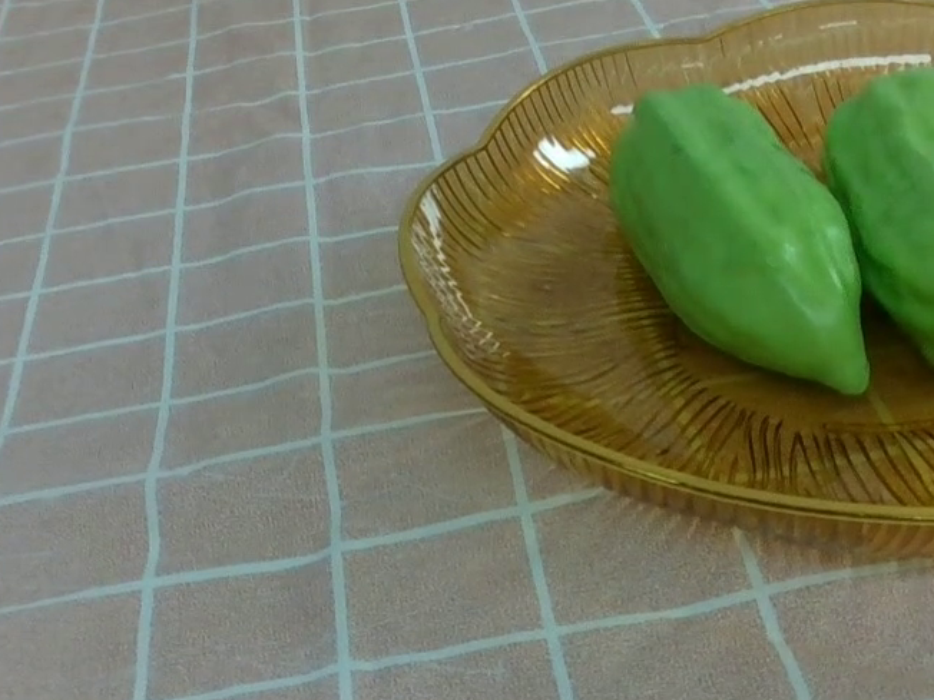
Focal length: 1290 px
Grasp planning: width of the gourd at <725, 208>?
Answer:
4.5 centimetres
